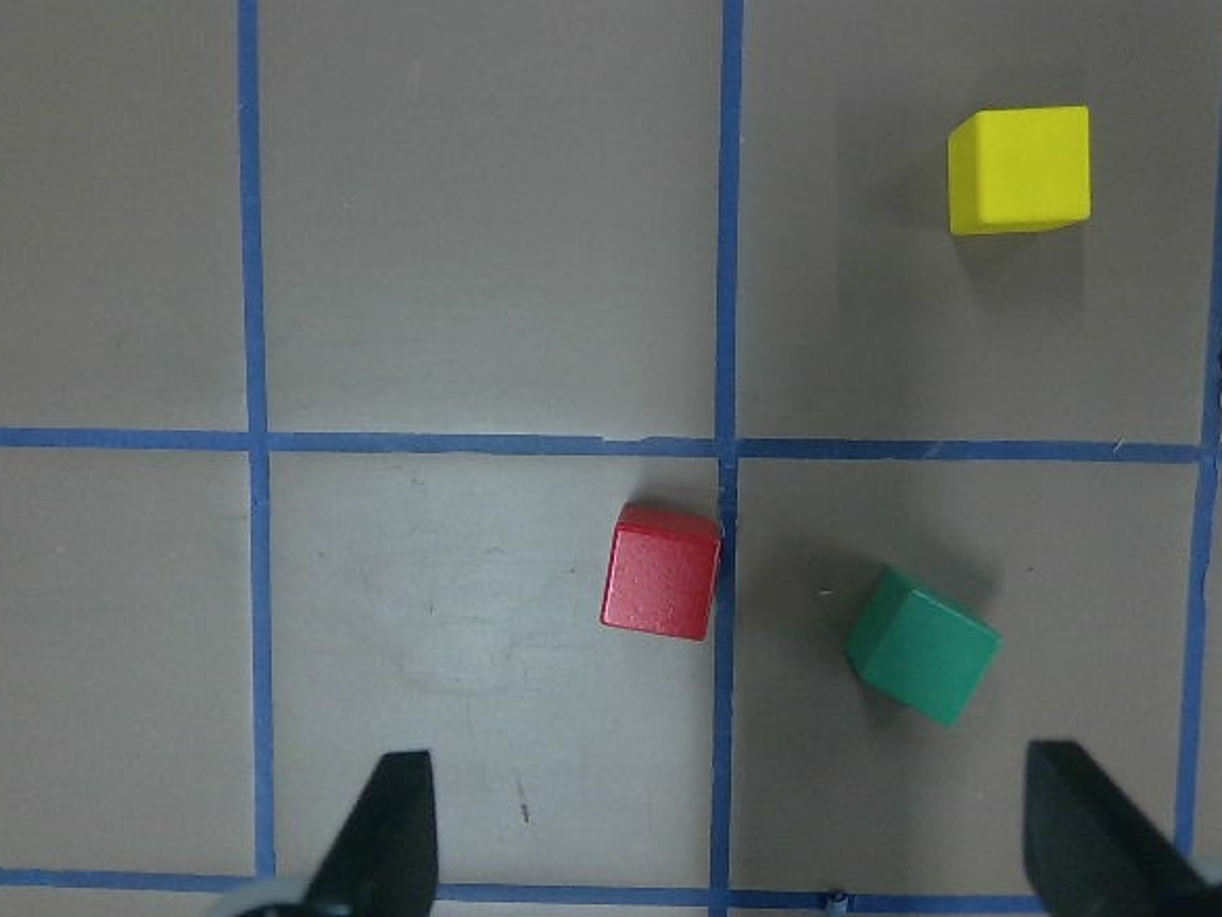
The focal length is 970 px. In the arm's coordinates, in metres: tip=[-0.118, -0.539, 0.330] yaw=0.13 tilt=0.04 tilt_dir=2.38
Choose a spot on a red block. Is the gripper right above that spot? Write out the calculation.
Red block: at (667, 552)
Spot straight below the gripper: (690, 484)
Error right in the picture ≈ -0.011 m
Error up in the picture ≈ -0.025 m
Picture right, in the arm's axes = (cos(yaw), sin(yaw)) = (cos(0.13), sin(0.13)) = (0.992, 0.130)
Picture up, in the arm's axes = (-sin(yaw), cos(yaw)) = (-0.130, 0.992)
Move = error right × picture right + error up × picture up = -0.011 × (0.992, 0.130) + (-0.025) × (-0.130, 0.992) = (-0.008, -0.026) m
Target = tip + move = (-0.118, -0.539) + (-0.008, -0.026) = (-0.126, -0.565) m
Distance to move = √((-0.008)² + (-0.026)²) = 0.027 m
Lined up (within 0.02 m)? 0.027 ≥ 0.02, so no
